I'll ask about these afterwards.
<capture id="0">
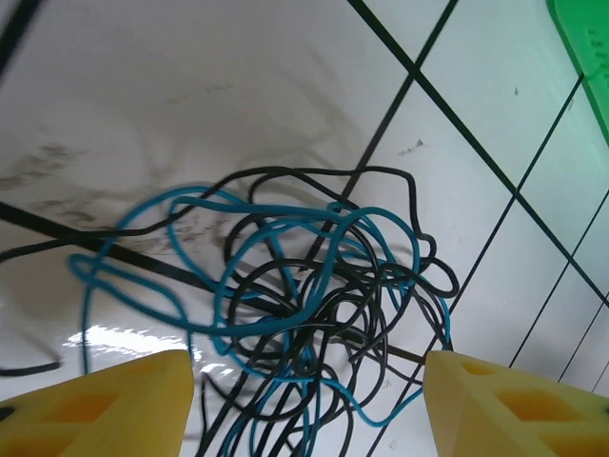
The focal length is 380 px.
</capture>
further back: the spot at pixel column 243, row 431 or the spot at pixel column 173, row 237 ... the spot at pixel column 243, row 431
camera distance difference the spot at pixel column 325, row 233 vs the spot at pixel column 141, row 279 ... 3 cm
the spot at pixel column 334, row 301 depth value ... 14 cm
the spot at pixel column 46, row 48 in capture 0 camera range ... 8 cm
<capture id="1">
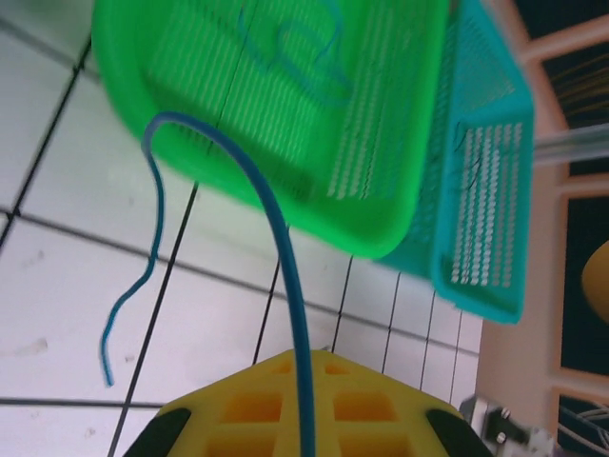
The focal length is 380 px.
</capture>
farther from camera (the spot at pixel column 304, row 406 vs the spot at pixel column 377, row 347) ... the spot at pixel column 377, row 347
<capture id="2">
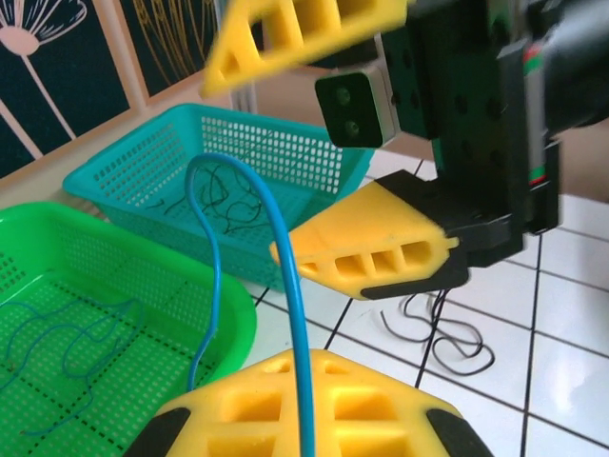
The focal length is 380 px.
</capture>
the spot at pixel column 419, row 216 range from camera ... 14 cm
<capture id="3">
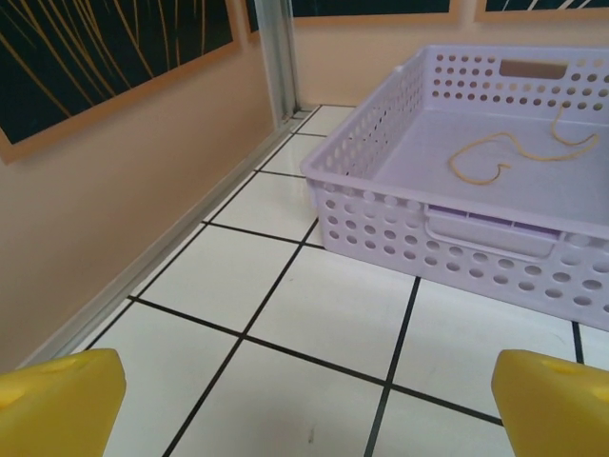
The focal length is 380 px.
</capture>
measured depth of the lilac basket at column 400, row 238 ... 26 cm
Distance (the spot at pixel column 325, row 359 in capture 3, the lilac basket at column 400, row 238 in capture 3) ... 10 cm
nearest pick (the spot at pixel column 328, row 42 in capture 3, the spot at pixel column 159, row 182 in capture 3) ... the spot at pixel column 159, row 182 in capture 3
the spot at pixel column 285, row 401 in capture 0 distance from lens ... 15 cm
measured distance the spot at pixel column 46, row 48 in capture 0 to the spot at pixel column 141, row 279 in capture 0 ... 6 cm
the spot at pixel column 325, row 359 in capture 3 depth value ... 24 cm
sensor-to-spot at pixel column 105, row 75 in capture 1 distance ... 16 cm
